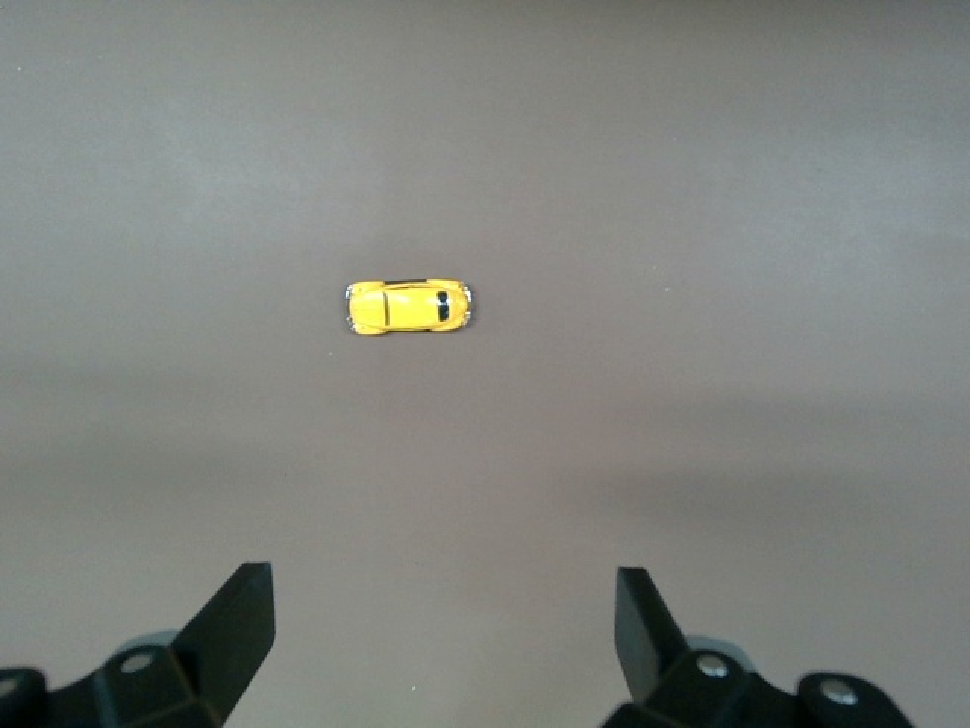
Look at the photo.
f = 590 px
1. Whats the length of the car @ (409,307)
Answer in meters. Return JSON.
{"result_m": 0.11}
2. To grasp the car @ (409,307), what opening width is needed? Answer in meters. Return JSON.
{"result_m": 0.04}
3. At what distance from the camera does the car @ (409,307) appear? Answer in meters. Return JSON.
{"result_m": 0.51}
